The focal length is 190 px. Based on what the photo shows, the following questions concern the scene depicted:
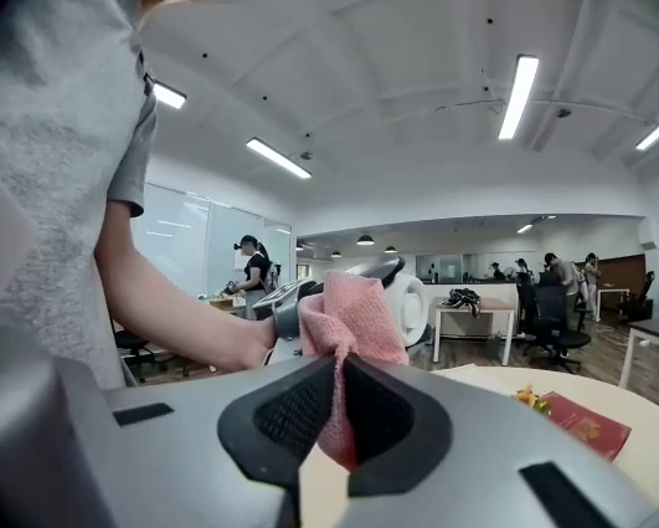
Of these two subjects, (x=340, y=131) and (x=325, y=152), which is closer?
(x=340, y=131)

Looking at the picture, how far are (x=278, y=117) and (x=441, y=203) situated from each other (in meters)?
3.232

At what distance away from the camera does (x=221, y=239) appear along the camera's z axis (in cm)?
306.5

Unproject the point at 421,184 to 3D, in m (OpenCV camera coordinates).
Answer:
(1.742, -1.534, 3.181)

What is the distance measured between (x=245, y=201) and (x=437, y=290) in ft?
13.123

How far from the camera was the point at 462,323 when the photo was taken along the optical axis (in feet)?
8.587

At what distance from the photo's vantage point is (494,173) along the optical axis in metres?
2.443

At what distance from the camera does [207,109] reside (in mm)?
2210

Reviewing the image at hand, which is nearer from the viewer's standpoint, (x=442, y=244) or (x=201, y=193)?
(x=201, y=193)

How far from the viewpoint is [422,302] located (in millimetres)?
192

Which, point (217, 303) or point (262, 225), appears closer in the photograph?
point (217, 303)

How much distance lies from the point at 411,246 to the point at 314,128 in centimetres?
479.3

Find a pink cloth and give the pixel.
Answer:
(341,327)

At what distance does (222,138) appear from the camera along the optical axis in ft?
9.375

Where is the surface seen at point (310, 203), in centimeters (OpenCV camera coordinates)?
(-47.4, -151.2, 453.7)

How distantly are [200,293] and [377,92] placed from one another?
4.151 meters

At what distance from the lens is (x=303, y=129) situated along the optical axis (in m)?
2.985

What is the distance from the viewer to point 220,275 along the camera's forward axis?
299.5cm
